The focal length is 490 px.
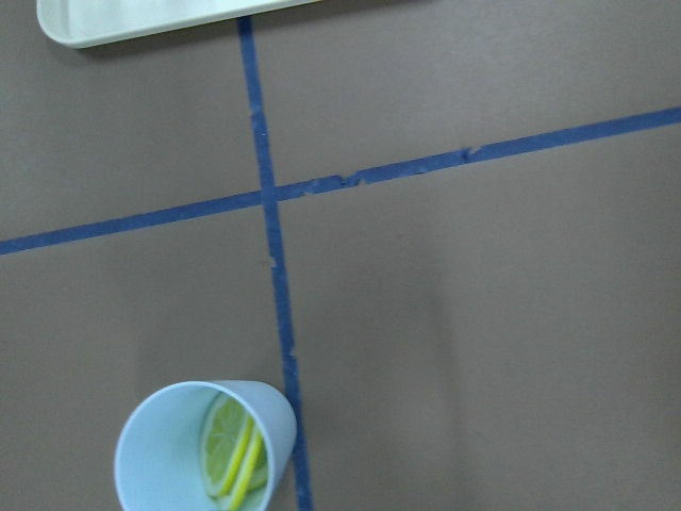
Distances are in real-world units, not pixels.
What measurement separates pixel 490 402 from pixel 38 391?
0.961ft

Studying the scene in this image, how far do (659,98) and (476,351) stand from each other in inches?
7.44

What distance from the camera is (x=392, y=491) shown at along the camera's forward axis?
28.9cm

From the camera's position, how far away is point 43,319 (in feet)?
1.10

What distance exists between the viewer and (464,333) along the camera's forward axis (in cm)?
29.5

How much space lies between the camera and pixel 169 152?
33.8 cm

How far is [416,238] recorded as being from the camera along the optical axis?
12.06 inches

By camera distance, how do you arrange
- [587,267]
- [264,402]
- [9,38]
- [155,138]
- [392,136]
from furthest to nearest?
[9,38], [155,138], [392,136], [587,267], [264,402]

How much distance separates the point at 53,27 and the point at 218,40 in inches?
4.93

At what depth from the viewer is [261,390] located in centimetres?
27.6

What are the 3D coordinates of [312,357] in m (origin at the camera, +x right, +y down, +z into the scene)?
(-0.018, 0.064, 0.306)

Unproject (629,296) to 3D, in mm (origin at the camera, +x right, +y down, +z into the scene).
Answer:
(167, 25, 285)

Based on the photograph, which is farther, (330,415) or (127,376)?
(127,376)

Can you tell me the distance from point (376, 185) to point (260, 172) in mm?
78

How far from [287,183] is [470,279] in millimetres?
132

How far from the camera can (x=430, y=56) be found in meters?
0.32

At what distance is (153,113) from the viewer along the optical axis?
34.3 centimetres

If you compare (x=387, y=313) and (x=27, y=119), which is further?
(x=27, y=119)

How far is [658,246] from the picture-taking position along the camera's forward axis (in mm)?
286

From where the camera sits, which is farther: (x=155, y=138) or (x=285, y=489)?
(x=155, y=138)

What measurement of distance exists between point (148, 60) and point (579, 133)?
11.58 inches

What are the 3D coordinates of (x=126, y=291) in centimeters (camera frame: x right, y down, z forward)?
(-14.4, 2.5, 32.9)

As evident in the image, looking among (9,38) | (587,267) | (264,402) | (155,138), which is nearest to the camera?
(264,402)
